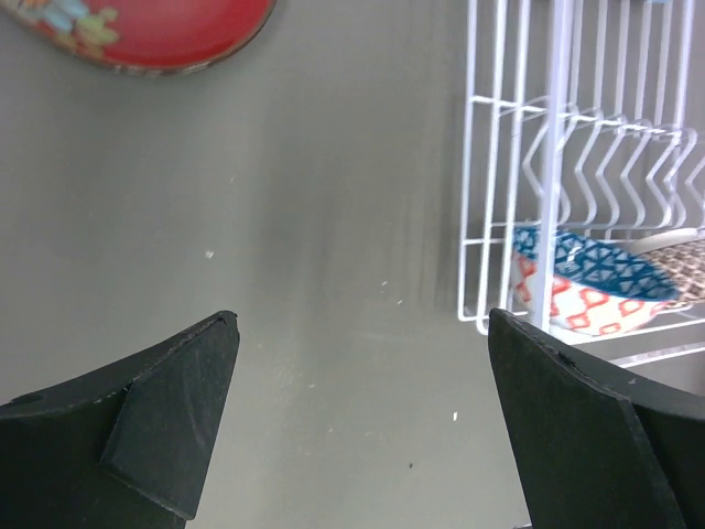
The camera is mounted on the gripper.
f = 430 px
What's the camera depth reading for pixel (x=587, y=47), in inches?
15.3 inches
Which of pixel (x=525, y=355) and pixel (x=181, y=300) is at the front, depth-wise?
pixel (x=525, y=355)
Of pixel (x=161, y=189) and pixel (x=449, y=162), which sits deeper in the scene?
pixel (x=449, y=162)
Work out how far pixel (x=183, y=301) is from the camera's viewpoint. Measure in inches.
10.5 inches
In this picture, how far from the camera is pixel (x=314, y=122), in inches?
11.5 inches
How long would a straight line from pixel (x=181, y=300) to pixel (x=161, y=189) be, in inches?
2.7 inches
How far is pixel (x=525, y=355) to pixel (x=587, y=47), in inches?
15.4 inches
